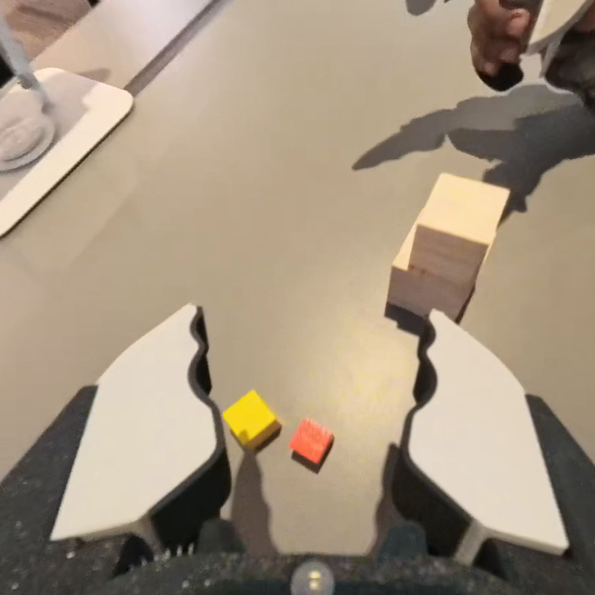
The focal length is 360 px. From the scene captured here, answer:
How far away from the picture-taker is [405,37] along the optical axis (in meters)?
0.425

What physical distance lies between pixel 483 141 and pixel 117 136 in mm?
366

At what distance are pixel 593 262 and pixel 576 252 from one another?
0.044 feet

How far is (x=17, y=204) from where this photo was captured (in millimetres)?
381

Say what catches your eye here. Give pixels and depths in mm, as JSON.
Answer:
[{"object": "grey table", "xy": [259, 183], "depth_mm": 353}, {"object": "yellow cube", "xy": [251, 419], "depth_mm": 220}]

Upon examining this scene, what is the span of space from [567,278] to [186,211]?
1.045 feet

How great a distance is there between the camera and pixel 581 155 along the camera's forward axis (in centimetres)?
31.2

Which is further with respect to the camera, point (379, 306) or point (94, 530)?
point (379, 306)

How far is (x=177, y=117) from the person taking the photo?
1.368 ft

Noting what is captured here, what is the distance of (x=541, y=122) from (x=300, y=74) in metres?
0.247

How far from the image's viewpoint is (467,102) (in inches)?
14.31

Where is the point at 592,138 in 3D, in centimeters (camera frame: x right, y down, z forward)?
(25.9, -13.6, 31.9)

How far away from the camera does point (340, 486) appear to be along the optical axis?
8.46 inches

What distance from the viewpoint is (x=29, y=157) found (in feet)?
1.336

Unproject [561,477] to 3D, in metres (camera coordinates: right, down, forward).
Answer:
(0.050, 0.035, 0.063)

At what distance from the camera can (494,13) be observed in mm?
265
